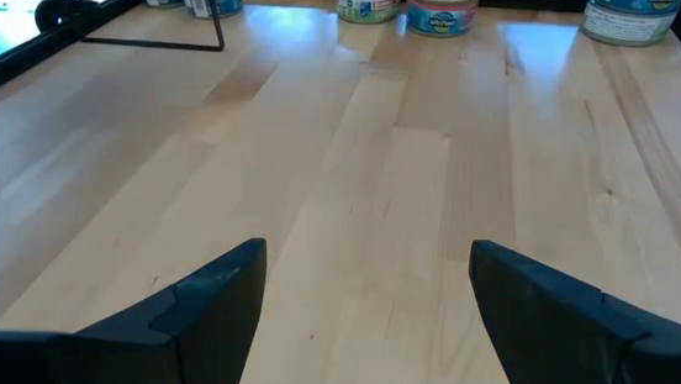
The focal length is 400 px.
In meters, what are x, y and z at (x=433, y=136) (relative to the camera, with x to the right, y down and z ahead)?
(0.077, -0.046, 0.336)

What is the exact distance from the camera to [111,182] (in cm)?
29.7

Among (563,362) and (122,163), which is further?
(122,163)

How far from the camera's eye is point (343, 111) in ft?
1.195

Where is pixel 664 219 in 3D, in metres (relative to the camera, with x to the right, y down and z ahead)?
(0.211, 0.018, 0.269)

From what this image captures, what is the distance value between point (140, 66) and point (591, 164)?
1.483 feet

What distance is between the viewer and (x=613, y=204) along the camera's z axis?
0.279 metres

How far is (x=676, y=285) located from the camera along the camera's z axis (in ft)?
0.761

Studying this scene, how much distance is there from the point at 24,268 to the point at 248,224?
14.2 centimetres

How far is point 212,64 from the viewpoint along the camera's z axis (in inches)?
17.13

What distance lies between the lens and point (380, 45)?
0.465 meters

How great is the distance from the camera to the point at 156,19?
53.7 centimetres

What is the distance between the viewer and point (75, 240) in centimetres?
25.6

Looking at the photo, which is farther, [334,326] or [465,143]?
[465,143]

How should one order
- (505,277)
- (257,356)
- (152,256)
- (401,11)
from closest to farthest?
(505,277), (257,356), (152,256), (401,11)

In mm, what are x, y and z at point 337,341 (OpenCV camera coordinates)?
(-2, 78, 208)

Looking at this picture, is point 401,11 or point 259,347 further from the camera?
point 401,11

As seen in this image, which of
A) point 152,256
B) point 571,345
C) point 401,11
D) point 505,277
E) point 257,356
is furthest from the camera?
point 401,11

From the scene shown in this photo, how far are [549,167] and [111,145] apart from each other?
1.165 feet

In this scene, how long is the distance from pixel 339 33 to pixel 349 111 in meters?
0.175

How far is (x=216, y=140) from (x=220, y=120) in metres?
0.030

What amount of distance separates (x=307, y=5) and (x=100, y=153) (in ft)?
1.208

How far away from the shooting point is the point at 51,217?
271mm
